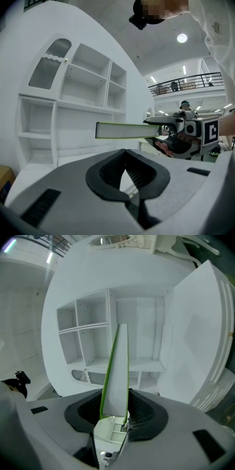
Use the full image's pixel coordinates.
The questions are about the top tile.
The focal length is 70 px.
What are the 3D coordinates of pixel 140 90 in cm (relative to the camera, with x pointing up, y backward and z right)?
(66.0, -156.3, 54.5)

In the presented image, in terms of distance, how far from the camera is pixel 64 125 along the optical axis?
61.8cm

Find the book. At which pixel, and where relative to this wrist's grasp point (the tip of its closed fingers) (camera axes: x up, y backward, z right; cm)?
[126, 130], offset (2.6, -2.6, -0.3)

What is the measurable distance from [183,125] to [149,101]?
6.616ft

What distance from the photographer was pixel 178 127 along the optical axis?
0.456 ft

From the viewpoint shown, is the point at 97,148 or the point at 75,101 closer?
the point at 75,101

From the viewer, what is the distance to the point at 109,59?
704 mm

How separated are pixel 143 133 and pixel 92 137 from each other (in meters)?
0.776

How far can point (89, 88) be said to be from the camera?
792mm

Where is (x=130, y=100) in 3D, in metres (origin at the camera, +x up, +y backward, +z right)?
(0.318, -1.268, 0.244)

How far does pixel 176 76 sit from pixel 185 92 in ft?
6.502

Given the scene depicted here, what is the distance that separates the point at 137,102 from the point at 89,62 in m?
1.123

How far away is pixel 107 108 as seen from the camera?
67.2cm

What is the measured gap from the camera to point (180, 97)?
2.638m

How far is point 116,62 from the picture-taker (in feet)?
3.573

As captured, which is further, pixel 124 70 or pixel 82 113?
pixel 124 70

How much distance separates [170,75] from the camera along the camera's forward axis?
3.565 metres

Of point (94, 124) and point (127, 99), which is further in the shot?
point (127, 99)
